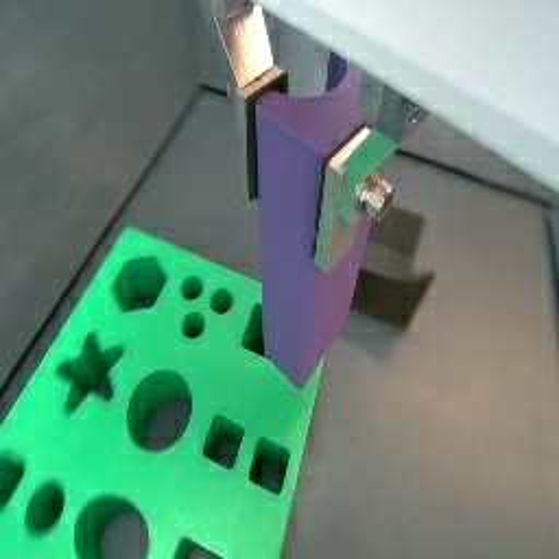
The green board at pixel [121, 405] lies at roughly two hundred eighty millimetres from the camera.
In this image, the depth of the point at [381, 439] is roughly three hundred twenty-five millimetres.
The distance between the lens and the point at [282, 112] is one hundred twenty-six millimetres.
In the depth comparison of the point at [505, 77] and the point at [20, 221], the closer one is the point at [505, 77].
